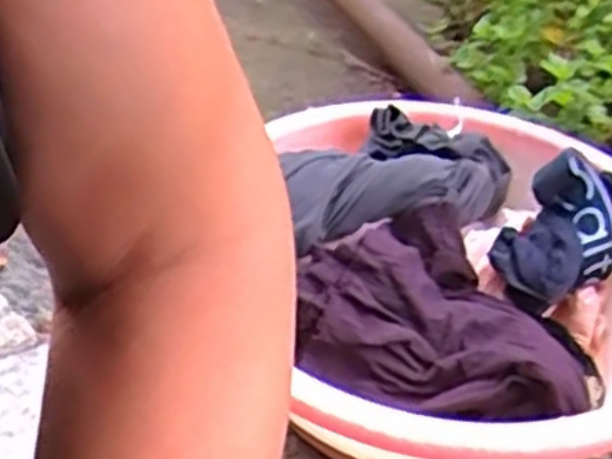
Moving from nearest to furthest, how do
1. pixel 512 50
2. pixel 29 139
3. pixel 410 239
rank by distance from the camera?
pixel 29 139 < pixel 410 239 < pixel 512 50

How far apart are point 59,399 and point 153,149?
0.292 ft

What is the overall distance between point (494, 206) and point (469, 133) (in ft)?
0.20

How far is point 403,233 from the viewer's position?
0.63m

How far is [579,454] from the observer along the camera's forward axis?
0.48 m

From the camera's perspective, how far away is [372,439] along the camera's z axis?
0.48 m

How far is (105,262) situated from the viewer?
0.26 meters

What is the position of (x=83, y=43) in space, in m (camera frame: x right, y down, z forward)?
(-0.048, -0.040, 0.202)

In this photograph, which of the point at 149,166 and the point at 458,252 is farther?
the point at 458,252

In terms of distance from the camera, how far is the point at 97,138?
0.22 meters

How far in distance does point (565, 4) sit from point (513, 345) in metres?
0.50

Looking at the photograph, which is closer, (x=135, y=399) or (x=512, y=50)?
(x=135, y=399)

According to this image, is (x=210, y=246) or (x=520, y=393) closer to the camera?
(x=210, y=246)

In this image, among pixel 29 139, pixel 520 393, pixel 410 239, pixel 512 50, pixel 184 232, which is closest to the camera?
pixel 29 139

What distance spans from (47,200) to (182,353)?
5.6 cm

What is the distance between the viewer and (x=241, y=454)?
0.26 m

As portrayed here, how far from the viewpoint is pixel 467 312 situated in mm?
592

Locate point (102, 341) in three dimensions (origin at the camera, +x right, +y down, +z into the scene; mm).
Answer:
(-58, 32, 268)

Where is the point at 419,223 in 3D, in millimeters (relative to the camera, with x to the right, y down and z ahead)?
(78, -4, 634)

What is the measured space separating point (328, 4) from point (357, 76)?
4.44 inches

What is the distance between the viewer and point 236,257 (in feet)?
0.87

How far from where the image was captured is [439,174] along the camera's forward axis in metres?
0.67

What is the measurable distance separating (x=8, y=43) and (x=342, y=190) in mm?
452
